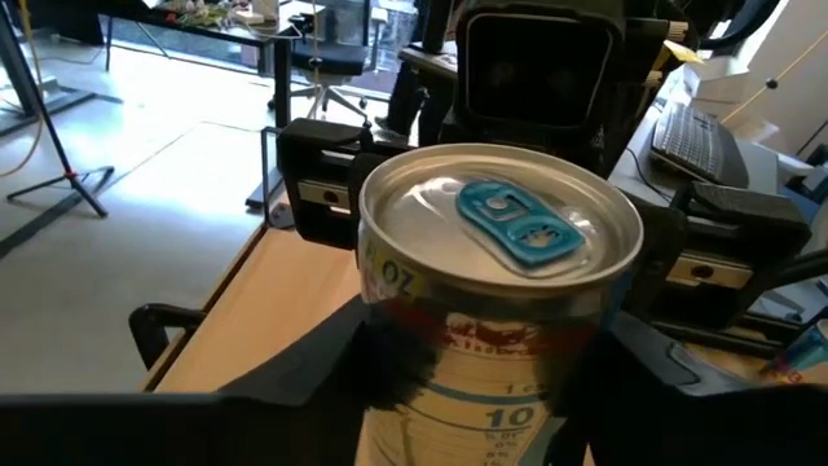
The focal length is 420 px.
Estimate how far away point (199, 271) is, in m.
1.624
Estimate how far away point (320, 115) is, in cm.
279.0
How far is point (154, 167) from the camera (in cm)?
210.3
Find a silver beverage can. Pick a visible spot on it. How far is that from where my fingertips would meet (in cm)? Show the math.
Where the fingertips would meet: at (456, 310), depth ≈ 11.0 cm
Silver beverage can: at (501, 234), depth ≈ 7.7 cm
Forward = object depth − fingertip depth = 7.7 − 11.0 = -3.3 cm
Right of the fingertips ≈ 0.5 cm
Down from the fingertips ≈ -1.9 cm
Total distance = √(forward² + right² + down²) = √((-3.3)² + 0.5² + (-1.9)²) = 3.8 cm
